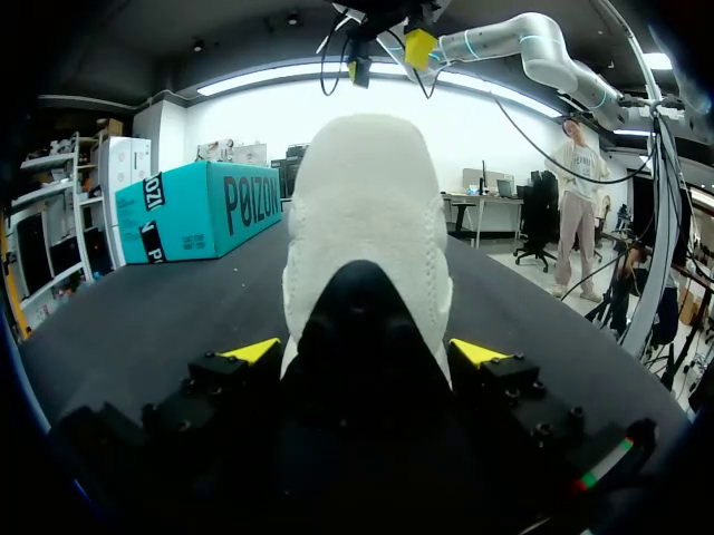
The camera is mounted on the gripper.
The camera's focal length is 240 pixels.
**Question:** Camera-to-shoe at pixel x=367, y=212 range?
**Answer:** Around 76 millimeters

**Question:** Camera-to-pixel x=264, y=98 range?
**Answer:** Around 2484 millimeters

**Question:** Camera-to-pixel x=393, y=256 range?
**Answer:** Around 75 millimeters

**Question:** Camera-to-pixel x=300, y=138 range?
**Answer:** Around 2737 millimeters

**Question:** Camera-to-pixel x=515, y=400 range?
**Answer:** Around 51 millimeters

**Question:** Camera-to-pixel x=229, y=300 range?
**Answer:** Around 200 millimeters

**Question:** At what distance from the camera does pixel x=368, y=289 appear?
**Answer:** Around 69 millimeters

